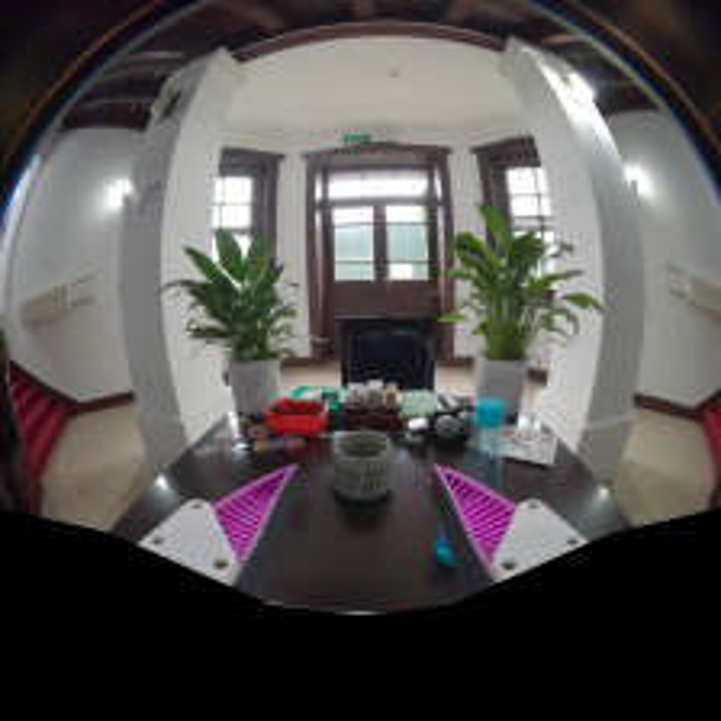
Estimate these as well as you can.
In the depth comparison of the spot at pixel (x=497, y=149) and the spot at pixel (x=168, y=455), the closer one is the spot at pixel (x=168, y=455).
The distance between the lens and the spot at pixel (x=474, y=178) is 2.89 m.
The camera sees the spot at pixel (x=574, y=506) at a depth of 0.32 m.
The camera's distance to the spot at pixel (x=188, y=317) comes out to 1.30 m.
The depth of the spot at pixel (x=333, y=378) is 3.32 m.
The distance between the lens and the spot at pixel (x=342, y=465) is 0.41 m.
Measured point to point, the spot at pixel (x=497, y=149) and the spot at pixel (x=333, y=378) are 3.66 m apart.
